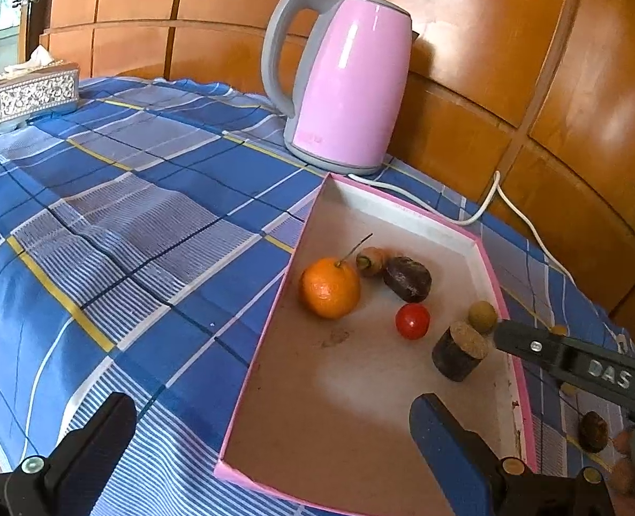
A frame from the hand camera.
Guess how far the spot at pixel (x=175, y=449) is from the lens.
It's 12.6 centimetres away.

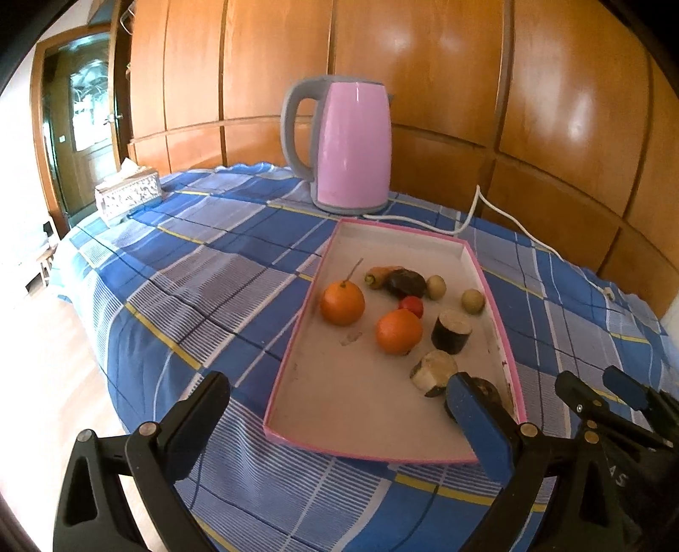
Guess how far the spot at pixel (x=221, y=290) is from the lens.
It's 26.7 centimetres away.

